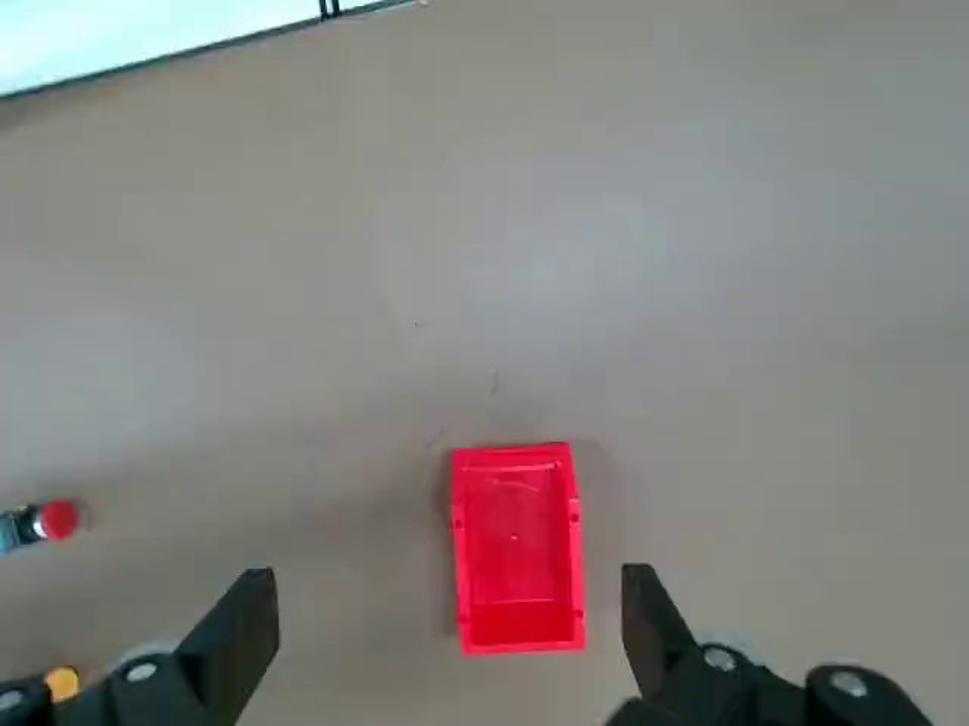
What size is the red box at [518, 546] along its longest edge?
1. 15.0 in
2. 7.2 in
2.
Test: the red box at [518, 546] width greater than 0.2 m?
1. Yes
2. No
2.
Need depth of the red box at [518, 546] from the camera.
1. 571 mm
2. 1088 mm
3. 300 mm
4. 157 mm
1.
